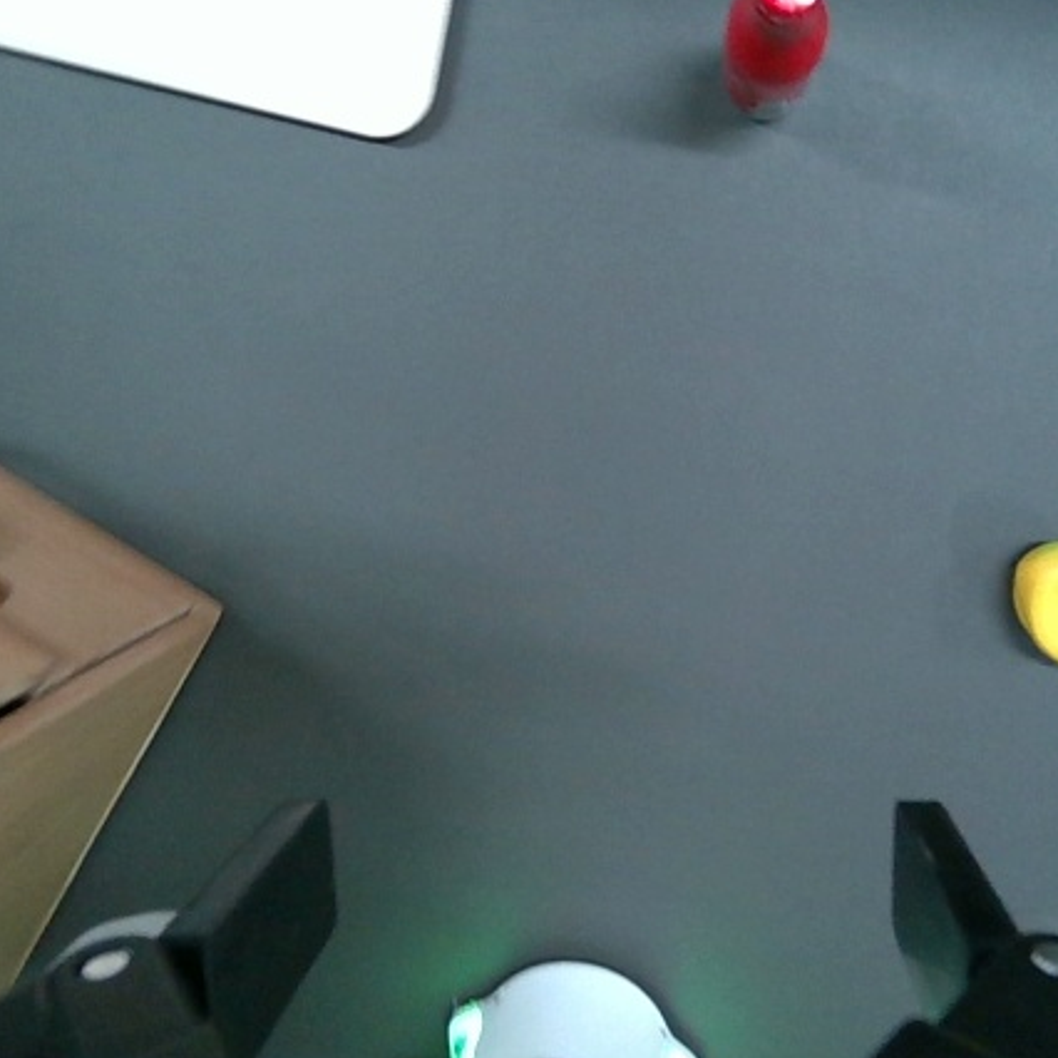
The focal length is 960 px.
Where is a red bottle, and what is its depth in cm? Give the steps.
Position in the image: (776, 48)
Edge pixels: (726, 36), (825, 36)
Size in the image = 825 − 726 = 99 px
Physical size ≈ 4.9 cm
Depth = focal length × physical size ÷ size in the image = 960 × 4.9 ÷ 99 = 47.5 cm
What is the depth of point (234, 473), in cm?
63.5
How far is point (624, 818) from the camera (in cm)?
67.4
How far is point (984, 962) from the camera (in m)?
0.104
